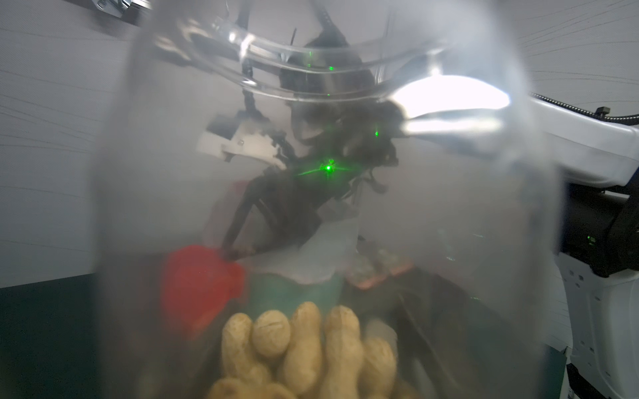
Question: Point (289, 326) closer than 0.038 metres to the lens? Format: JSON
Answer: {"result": false}

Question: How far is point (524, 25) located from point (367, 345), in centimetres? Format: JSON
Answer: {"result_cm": 89.4}

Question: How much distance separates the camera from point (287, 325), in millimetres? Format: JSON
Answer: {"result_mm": 81}

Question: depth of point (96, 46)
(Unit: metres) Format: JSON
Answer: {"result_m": 0.420}

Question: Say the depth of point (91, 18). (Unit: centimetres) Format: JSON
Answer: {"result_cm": 40.6}

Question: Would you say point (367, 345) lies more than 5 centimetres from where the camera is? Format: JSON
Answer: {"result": true}

